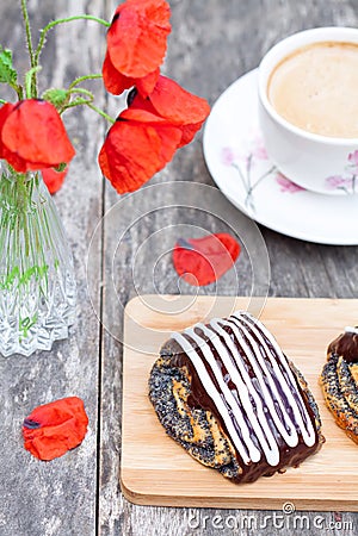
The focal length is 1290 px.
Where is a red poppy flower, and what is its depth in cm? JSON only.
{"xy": [150, 134], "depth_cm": 68.7}
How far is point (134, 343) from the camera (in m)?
0.834
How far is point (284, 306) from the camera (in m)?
0.862
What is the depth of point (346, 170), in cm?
88.0
